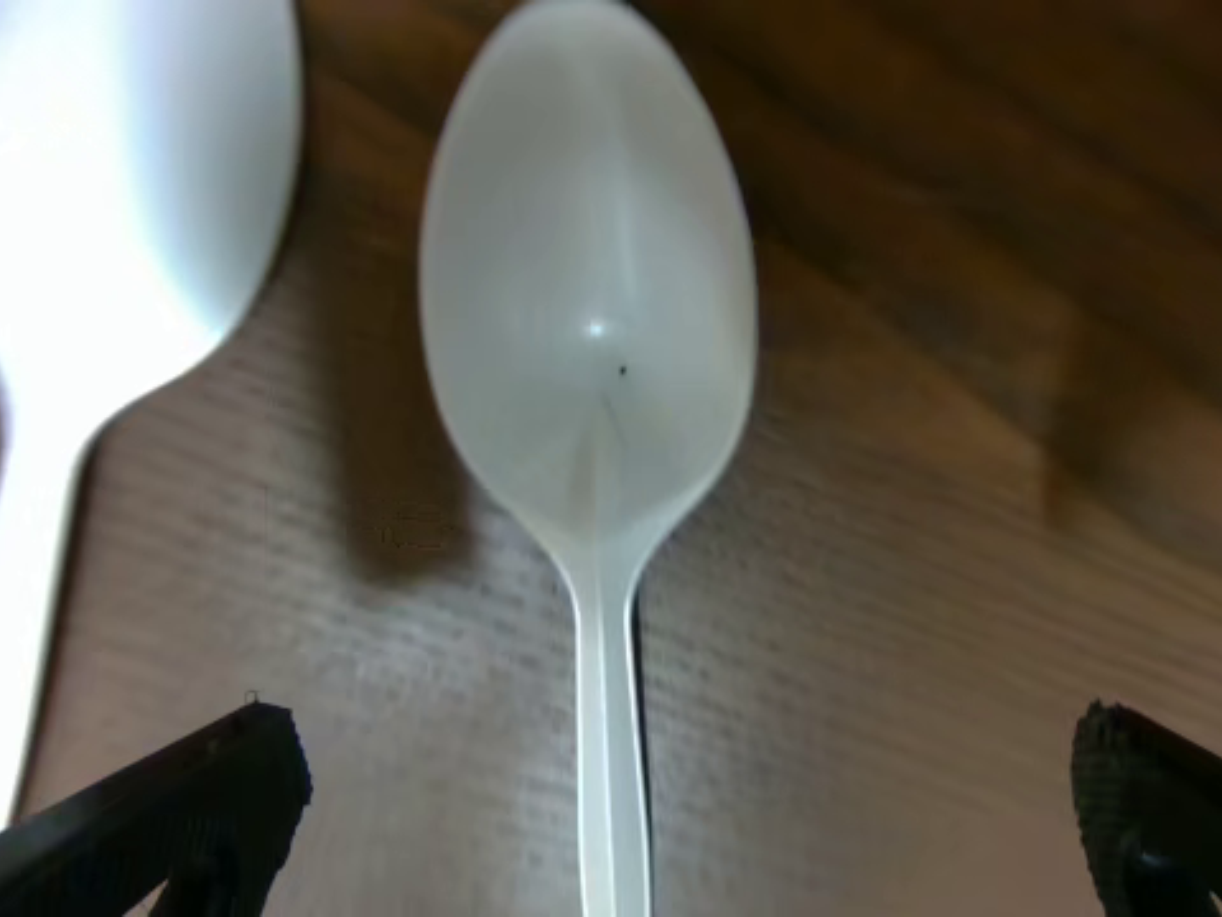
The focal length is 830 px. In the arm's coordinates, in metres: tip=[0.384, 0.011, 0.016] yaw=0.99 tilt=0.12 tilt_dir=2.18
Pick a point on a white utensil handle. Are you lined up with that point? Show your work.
White utensil handle: pixel (1, 645)
Where the gripper would land: (664, 619)
Gap right in the picture ≈ -0.098 m
Gap up in the picture ≈ -0.003 m
Picture right, in the arm's axes = (cos(yaw), sin(yaw)) = (cos(0.99), sin(0.99)) = (0.549, 0.836)
Picture up, in the arm's axes = (-sin(yaw), cos(yaw)) = (-0.836, 0.549)
Move = gap right × picture right + gap up × picture up = -0.098 × (0.549, 0.836) + (-0.003) × (-0.836, 0.549) = (-0.051, -0.084) m
Target = tip + move = (0.384, 0.011) + (-0.051, -0.084) = (0.333, -0.073) m
Length of the move = √((-0.051)² + (-0.084)²) = 0.098 m
Lined up (within 0.02 m)? 0.098 ≥ 0.02, so no
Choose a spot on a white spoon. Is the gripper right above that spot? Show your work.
White spoon: pixel (108, 143)
Where the gripper would land: (664, 619)
Gap right in the picture ≈ -0.066 m
Gap up in the picture ≈ 0.066 m
Picture right, in the arm's axes = (cos(yaw), sin(yaw)) = (cos(0.99), sin(0.99)) = (0.549, 0.836)
Picture up, in the arm's axes = (-sin(yaw), cos(yaw)) = (-0.836, 0.549)
Move = gap right × picture right + gap up × picture up = -0.066 × (0.549, 0.836) + 0.066 × (-0.836, 0.549) = (-0.091, -0.019) m
Target = tip + move = (0.384, 0.011) + (-0.091, -0.019) = (0.293, -0.008) m
Length of the move = √((-0.091)² + (-0.019)²) = 0.093 m
Lined up (within 0.02 m)? 0.093 ≥ 0.02, so no
